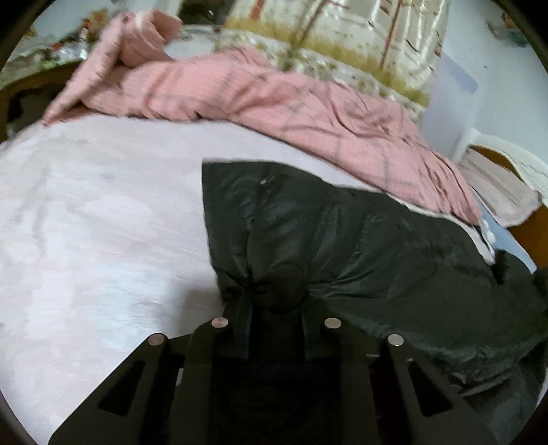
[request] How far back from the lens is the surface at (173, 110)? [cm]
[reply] 36.6 centimeters, roughly.
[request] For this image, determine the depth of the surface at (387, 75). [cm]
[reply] Close to 77.5 centimeters.
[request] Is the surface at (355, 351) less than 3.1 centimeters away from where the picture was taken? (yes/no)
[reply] No
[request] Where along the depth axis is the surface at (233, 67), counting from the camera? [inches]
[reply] Close to 15.0 inches.
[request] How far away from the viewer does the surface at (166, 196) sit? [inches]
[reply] Estimated at 7.8 inches.
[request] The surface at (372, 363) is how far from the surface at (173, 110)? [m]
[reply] That's roughly 0.500 meters.
